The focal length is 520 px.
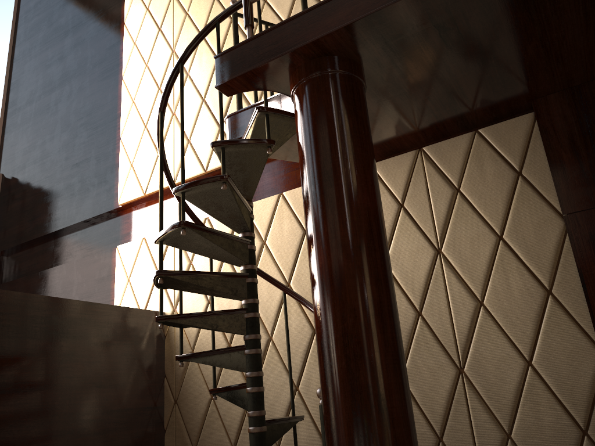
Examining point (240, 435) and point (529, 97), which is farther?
point (240, 435)

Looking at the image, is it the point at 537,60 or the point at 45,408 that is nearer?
the point at 537,60

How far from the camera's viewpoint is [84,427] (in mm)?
2784

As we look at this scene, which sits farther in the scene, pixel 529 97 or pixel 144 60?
pixel 144 60

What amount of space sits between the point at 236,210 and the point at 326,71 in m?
0.76

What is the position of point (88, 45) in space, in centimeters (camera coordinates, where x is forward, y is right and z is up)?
(492, -200, 170)

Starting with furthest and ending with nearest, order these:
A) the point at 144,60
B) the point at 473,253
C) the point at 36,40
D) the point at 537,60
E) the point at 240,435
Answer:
the point at 36,40 > the point at 144,60 > the point at 240,435 > the point at 473,253 > the point at 537,60

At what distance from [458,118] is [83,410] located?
254 cm

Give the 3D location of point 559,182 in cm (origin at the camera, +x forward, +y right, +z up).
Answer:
(239, 122, 19)

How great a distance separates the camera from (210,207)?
2.39 m

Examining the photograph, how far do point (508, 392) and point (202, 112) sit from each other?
272 cm

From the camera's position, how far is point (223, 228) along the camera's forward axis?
3404 mm

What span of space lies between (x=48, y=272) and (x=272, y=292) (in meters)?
2.33

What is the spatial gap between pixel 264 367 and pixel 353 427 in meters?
1.39

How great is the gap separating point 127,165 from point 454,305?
110 inches

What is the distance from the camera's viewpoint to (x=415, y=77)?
2.29 metres

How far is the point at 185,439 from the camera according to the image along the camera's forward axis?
10.3 ft

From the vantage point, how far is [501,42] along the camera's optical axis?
210 centimetres

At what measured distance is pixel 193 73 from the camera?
3958 millimetres

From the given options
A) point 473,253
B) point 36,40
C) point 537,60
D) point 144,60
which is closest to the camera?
point 537,60

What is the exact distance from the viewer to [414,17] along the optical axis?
1.92 m

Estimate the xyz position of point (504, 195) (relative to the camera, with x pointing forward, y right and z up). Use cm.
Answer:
(251, 101, 13)

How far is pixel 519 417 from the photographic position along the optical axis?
2.24 m
